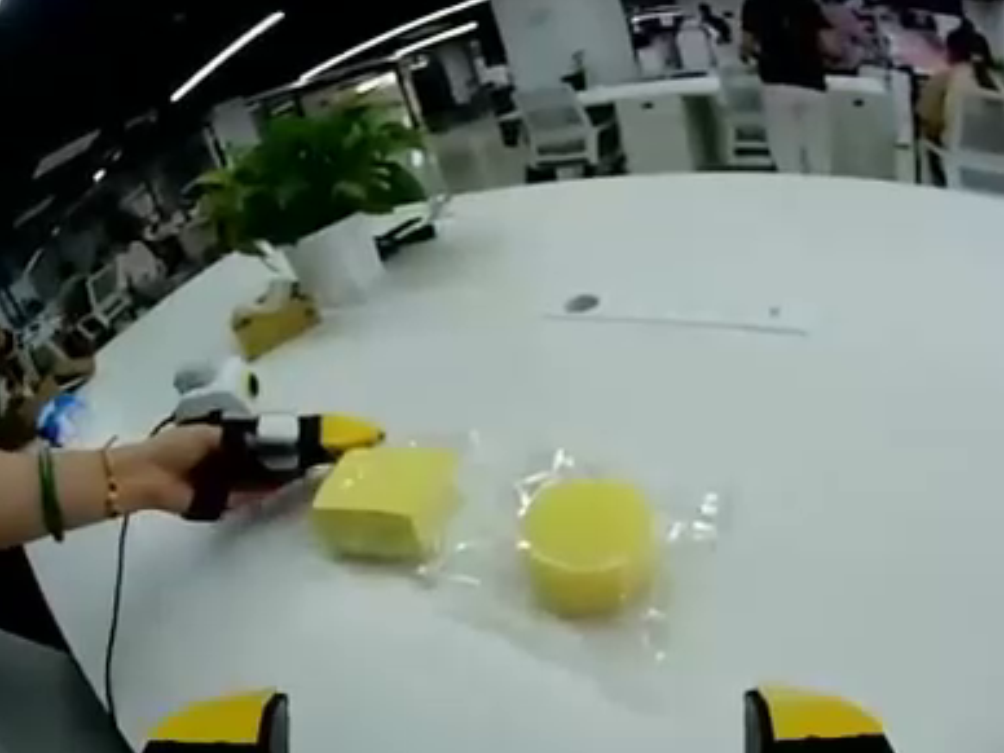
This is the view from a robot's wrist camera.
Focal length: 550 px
If fog creeps into the image from the top edge, which of the soft yellow silicone block seen at (386,500) or the potted plant is swallowed first?
The potted plant
If the potted plant were slid straight up to the top edge of the photo, would it still be in the right half?
No
Suppose two grippers wait at opposite side edges of the image. Which one, left or right, has the shorter reach to the potted plant?
Left
